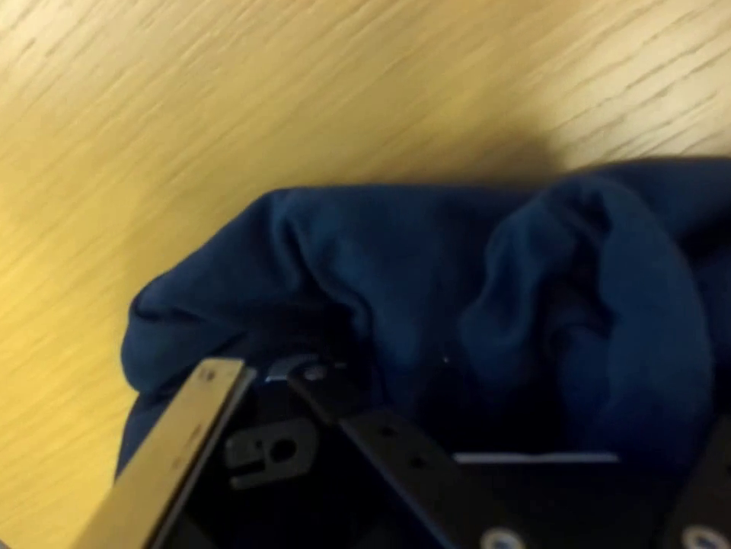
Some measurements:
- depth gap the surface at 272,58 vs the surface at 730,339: 2.1cm.
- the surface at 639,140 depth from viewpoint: 14.2cm.
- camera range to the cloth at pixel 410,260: 13.6cm.
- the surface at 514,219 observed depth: 13.1cm.
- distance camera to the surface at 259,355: 14.0cm.
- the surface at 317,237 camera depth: 13.8cm.
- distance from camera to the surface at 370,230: 13.6cm.
